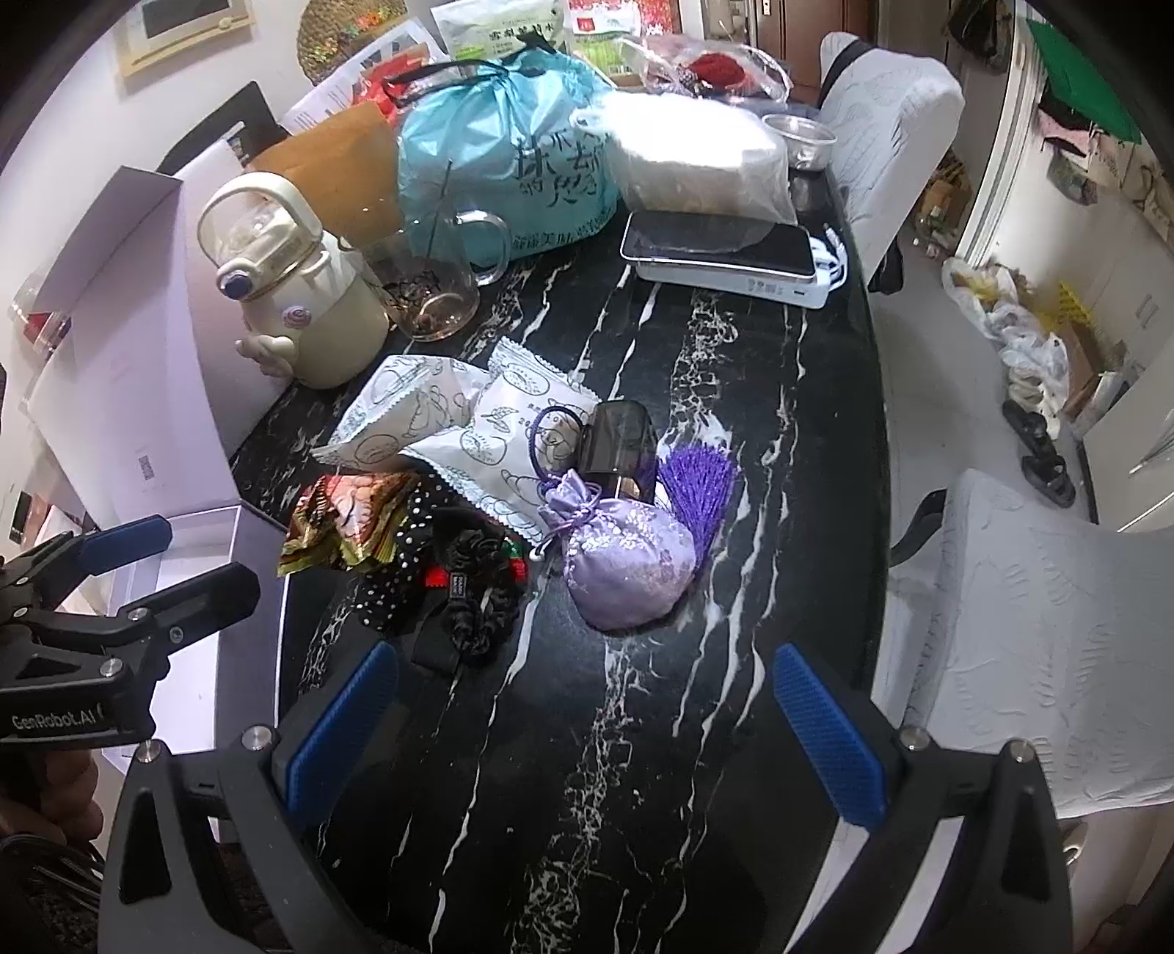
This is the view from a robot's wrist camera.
Prompt: If this shot were displayed unmirrored, unlike a selfie preview, is the purple tassel on the right or left of the black scrunchie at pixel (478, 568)?
Response: right

Prompt: Is the black scrunchie's center x pixel coordinate greater than the purple tassel's?
Response: no

